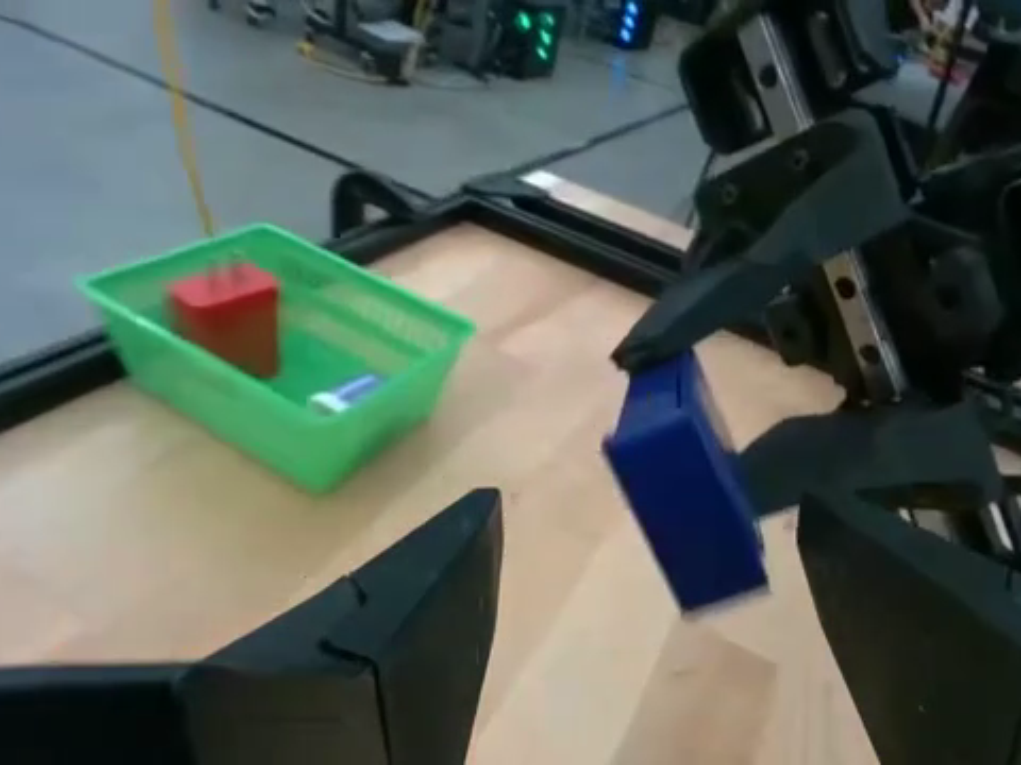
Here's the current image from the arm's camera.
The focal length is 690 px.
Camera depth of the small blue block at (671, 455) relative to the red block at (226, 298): closer.
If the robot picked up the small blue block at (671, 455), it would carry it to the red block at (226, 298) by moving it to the left in the frame.
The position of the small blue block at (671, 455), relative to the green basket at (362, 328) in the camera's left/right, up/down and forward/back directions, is 13.9 centimeters to the right, 4.5 centimeters down and 27.6 centimeters back.
